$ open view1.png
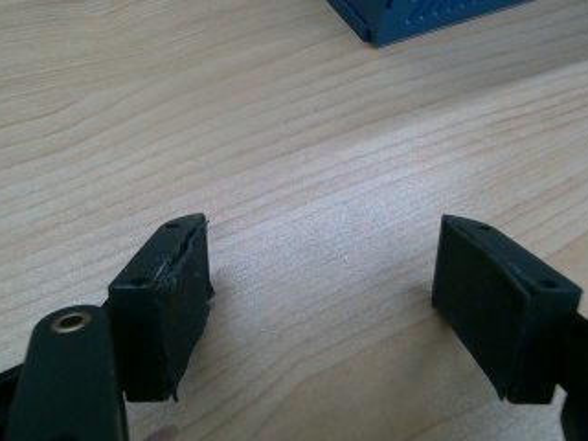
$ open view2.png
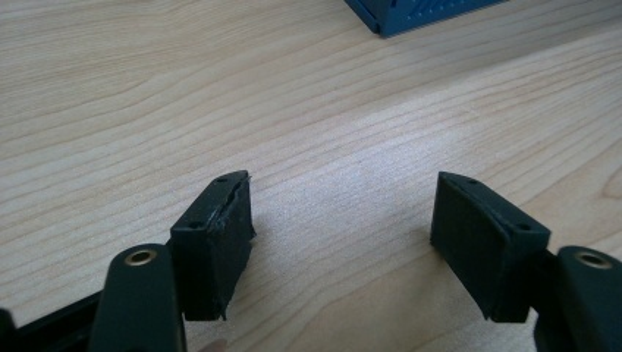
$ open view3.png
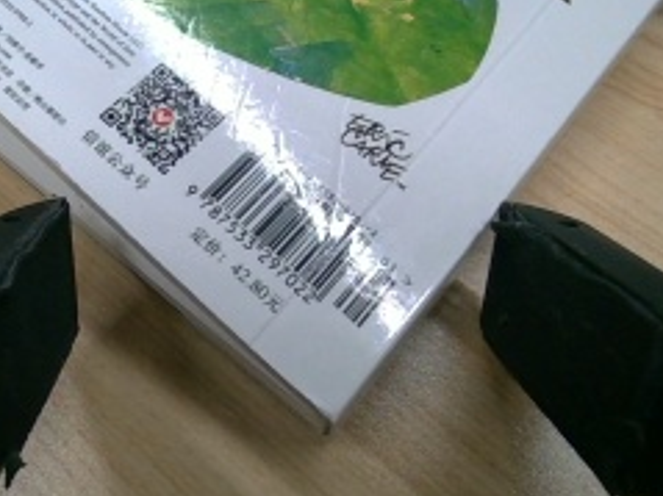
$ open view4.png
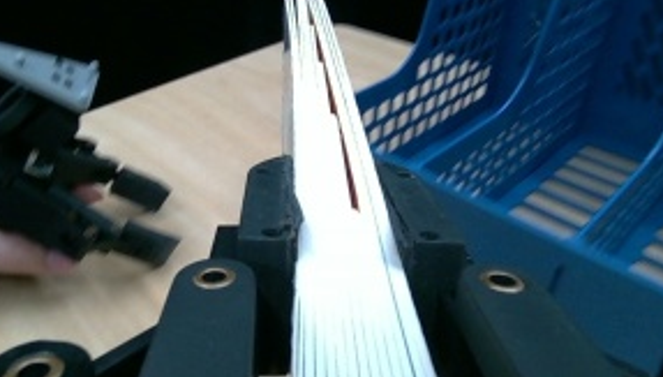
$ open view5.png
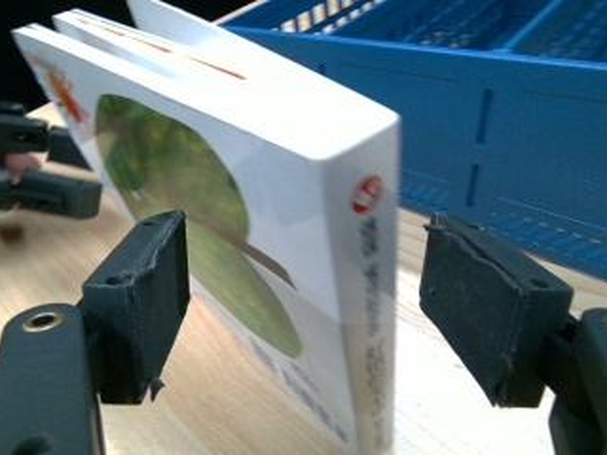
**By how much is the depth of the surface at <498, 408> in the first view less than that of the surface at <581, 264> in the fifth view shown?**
3.6 inches

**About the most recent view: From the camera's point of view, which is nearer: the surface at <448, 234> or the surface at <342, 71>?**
the surface at <448, 234>

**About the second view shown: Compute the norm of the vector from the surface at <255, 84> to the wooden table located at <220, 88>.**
0.6 inches

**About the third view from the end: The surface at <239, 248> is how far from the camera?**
3.7 inches

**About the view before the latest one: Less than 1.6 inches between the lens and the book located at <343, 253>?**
no

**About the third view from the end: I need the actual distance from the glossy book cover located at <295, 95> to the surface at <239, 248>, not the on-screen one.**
1.0 inches

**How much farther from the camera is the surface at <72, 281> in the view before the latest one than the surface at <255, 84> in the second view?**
7.1 inches

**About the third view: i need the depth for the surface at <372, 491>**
3.8 inches

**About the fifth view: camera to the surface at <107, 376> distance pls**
2.7 inches

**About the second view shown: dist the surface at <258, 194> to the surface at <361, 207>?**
1.5 inches

